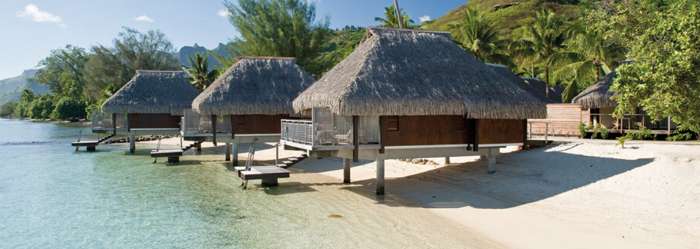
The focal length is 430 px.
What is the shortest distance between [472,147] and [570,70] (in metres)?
16.0

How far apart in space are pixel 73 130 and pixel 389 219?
180 ft

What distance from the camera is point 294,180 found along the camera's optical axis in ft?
52.0

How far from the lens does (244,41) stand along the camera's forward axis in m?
34.5

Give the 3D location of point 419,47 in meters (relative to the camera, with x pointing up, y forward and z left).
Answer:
(2.55, 14.24, -2.29)

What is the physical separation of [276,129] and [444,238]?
12754 millimetres

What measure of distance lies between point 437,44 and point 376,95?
4.13 meters

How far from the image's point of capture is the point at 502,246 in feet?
26.3

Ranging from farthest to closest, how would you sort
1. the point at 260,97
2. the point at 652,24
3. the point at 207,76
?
the point at 207,76 > the point at 260,97 > the point at 652,24

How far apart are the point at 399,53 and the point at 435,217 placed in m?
5.75

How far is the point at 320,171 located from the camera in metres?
18.0

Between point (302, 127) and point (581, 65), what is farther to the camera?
point (581, 65)

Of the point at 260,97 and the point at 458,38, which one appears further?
the point at 458,38

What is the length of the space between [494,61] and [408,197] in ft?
68.0

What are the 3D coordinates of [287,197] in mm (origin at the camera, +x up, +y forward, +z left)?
(-2170, 12865, 1873)

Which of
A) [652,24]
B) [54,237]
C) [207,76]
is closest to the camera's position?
[54,237]

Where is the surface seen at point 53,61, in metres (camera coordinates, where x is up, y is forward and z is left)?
(11.31, 77.34, 53.62)

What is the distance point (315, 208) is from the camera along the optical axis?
1129 centimetres

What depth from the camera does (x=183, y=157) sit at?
24399 mm

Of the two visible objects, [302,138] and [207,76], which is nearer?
[302,138]

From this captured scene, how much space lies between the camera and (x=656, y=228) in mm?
8404

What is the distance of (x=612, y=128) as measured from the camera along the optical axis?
19.0 m

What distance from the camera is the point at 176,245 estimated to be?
871cm
